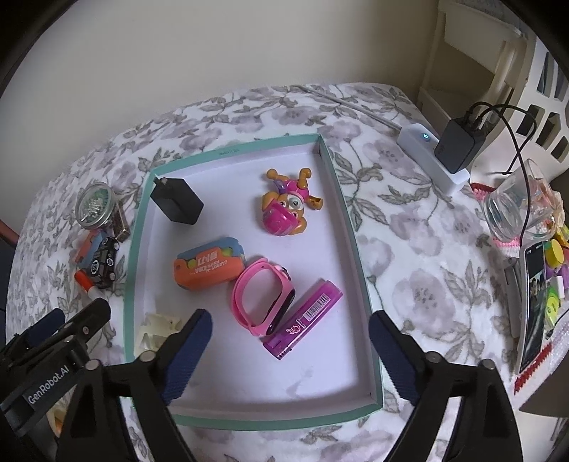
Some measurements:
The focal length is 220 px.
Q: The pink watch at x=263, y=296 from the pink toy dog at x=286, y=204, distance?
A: 3.4 inches
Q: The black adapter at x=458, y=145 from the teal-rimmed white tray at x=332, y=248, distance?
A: 7.9 inches
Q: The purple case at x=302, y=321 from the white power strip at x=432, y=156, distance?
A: 10.2 inches
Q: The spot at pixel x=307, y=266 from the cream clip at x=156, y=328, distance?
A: 6.1 inches
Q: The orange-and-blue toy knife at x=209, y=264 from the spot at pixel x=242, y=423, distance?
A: 5.7 inches
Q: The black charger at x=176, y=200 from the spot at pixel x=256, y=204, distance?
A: 3.4 inches
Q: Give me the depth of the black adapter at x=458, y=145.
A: 6.9 inches
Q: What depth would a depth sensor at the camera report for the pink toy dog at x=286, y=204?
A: 7.5 inches
